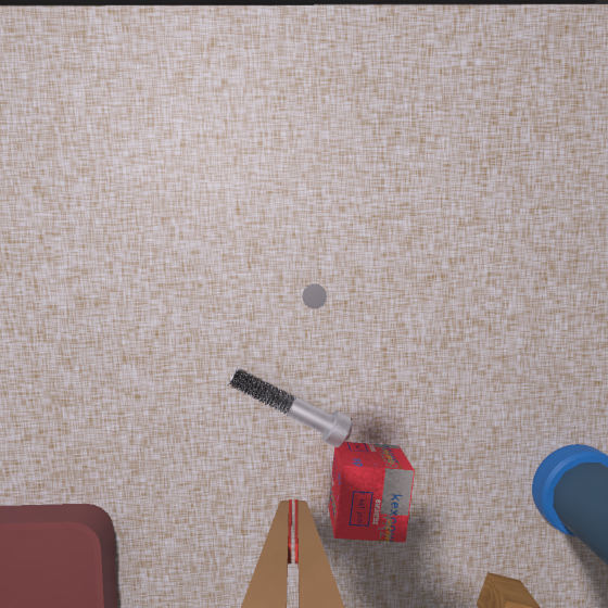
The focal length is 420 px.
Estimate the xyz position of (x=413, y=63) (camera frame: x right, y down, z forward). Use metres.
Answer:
(0.100, -0.220, 0.379)

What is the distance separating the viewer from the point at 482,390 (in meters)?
0.415

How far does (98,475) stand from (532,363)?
0.442m

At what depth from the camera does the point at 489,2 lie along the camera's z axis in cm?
78.9

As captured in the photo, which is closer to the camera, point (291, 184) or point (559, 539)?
point (291, 184)

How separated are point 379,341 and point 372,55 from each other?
263 mm

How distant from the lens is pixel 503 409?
0.418 m

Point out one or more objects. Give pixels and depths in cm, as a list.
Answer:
- cube (505, 593): 40.9 cm
- tray (57, 557): 40.7 cm
- coin (314, 295): 39.4 cm
- box (370, 492): 36.5 cm
- bolt (295, 408): 38.1 cm

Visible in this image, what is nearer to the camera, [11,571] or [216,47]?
[216,47]

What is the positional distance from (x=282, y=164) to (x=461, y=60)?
0.190 metres

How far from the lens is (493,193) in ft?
1.296

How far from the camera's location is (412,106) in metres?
0.383

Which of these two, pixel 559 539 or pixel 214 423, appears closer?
pixel 214 423

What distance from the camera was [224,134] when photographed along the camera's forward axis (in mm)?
377

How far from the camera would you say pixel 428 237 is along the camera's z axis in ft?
1.300

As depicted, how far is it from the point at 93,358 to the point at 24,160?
0.189 metres

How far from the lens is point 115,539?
1.350ft

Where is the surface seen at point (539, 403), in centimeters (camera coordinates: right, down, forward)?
(23.7, 10.0, 41.9)
